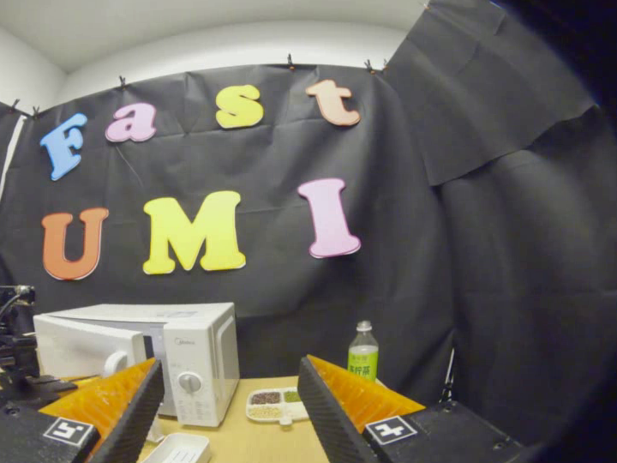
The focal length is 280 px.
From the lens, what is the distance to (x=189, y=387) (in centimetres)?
36.3

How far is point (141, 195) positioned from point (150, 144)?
0.823 ft

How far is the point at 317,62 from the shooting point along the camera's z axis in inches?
45.07

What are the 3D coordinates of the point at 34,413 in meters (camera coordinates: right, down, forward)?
(-0.084, 0.071, 0.034)

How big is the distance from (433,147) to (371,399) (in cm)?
102.9

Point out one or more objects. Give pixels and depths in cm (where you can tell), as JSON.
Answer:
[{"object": "door", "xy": [85, 347]}, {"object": "green bottle", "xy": [363, 351], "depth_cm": 48.9}, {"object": "white microwave", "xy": [184, 351], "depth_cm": 38.5}]

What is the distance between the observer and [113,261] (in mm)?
767

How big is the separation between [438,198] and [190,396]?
993mm

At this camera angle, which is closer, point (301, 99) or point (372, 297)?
point (372, 297)

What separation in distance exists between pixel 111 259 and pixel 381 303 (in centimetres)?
94.5

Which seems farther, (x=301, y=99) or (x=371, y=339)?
(x=301, y=99)

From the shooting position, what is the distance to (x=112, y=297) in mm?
734

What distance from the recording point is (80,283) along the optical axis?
0.703 m

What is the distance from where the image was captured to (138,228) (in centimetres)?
82.1

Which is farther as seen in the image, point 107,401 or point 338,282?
point 338,282

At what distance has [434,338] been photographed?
84.2 centimetres

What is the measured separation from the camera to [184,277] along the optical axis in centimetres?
81.0

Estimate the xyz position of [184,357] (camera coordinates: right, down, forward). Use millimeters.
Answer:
(-196, 244, 382)
